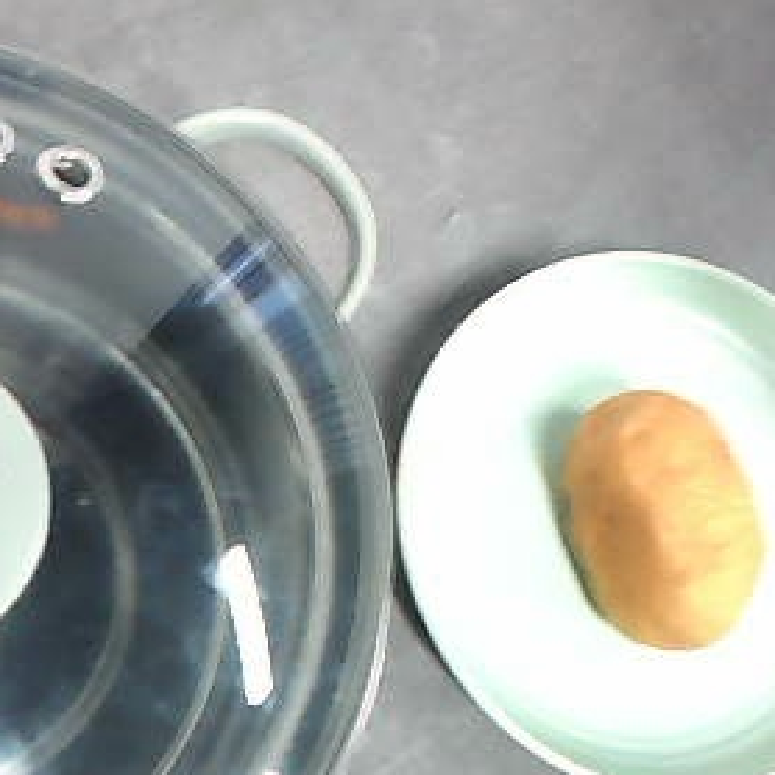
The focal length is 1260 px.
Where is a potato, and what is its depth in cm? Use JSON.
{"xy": [667, 531], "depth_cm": 43.5}
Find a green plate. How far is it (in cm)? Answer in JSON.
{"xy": [715, 723], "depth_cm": 47.4}
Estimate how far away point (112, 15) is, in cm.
48.5
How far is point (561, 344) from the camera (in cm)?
49.5
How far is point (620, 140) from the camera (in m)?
0.523
